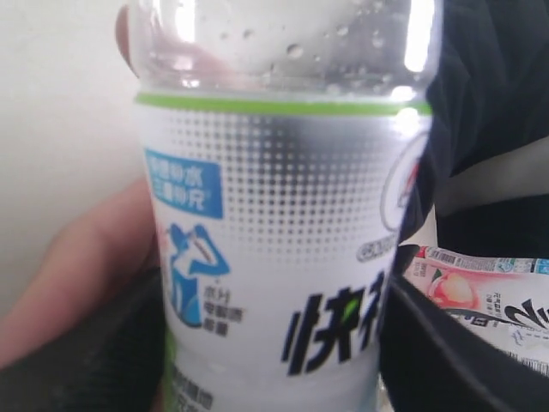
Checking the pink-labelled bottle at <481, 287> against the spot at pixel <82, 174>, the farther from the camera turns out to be the pink-labelled bottle at <481, 287>.
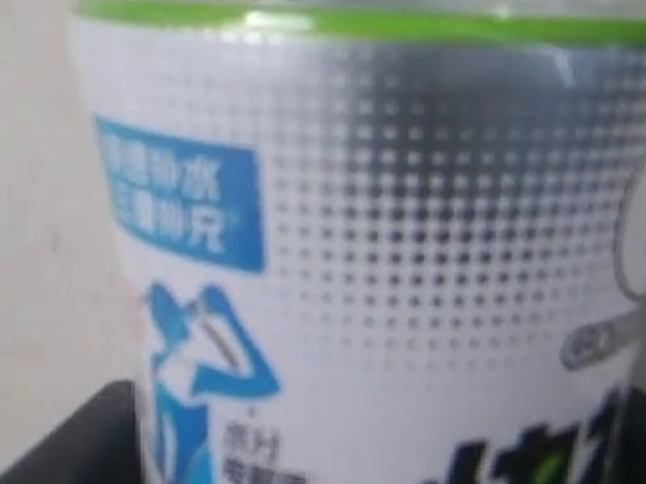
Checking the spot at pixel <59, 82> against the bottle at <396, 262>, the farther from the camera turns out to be the spot at pixel <59, 82>.
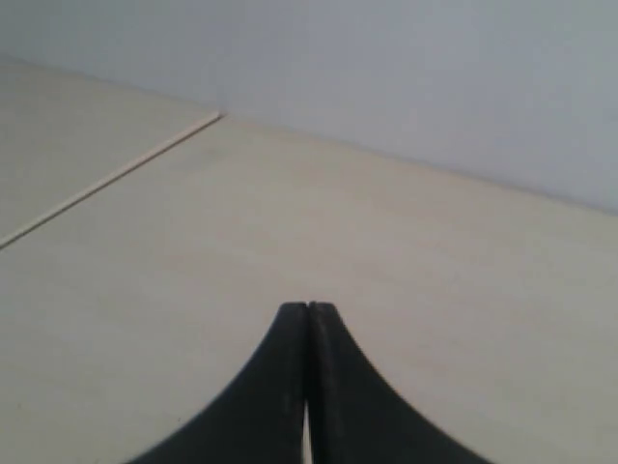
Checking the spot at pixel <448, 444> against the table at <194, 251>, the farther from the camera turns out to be the table at <194, 251>.
